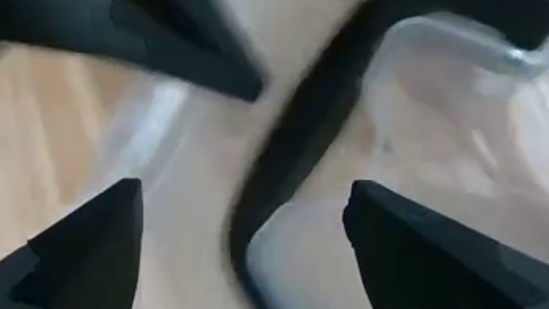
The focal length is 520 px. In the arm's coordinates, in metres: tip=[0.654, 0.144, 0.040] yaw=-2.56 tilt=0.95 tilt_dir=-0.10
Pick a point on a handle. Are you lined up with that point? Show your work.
Handle: pixel (352, 94)
Going straight down, the gripper lands at: (342, 200)
Gap right in the picture ≈ 0.006 m
Gap up in the picture ≈ 0.027 m
Picture right, in the arm's axes = (cos(yaw), sin(yaw)) = (cos(-2.56), sin(-2.56)) = (-0.836, -0.549)
Picture up, in the arm's axes = (-sin(yaw), cos(yaw)) = (0.549, -0.836)
Move = gap right · picture right + gap up · picture up = 0.006 · (-0.836, -0.549) + 0.027 · (0.549, -0.836) = (0.010, -0.026) m
New position = tip + move = (0.654, 0.144) + (0.010, -0.026) = (0.664, 0.118) m
Length of the move = √(0.010² + (-0.026)²) = 0.028 m
Lined up (within 0.02 m)? 0.028 ≥ 0.02, so no
